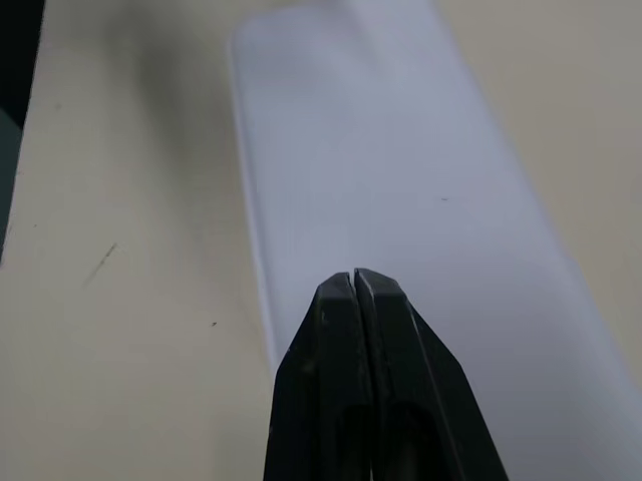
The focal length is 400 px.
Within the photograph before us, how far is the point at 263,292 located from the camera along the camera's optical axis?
0.390ft

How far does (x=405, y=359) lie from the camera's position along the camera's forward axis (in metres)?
0.064

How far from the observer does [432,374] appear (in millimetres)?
63

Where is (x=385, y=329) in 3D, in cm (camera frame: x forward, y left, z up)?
(6.9, -1.2, -1.5)

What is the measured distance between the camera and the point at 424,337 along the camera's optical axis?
0.069m

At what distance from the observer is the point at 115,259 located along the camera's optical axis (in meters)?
0.148

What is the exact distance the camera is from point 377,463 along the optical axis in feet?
0.202

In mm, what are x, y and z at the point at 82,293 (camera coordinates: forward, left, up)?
(146, 87, -20)

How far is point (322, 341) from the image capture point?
67mm

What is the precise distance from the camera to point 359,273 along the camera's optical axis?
8.4 cm

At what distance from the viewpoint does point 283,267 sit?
12.0cm

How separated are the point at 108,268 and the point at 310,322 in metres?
0.108

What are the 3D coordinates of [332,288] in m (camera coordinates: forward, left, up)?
(0.078, -0.003, -0.009)
